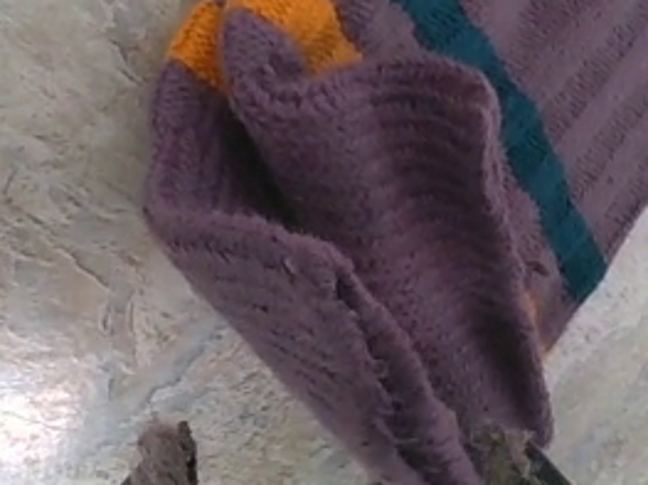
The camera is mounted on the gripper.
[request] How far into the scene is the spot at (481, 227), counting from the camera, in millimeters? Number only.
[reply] 133
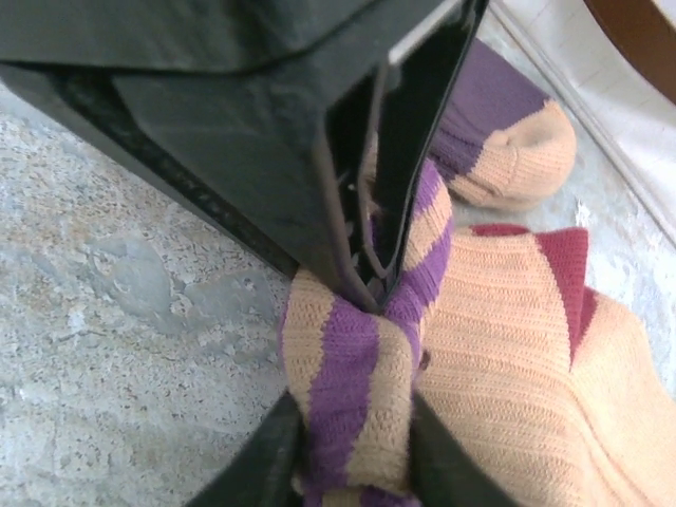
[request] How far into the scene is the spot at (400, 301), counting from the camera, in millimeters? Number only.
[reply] 95
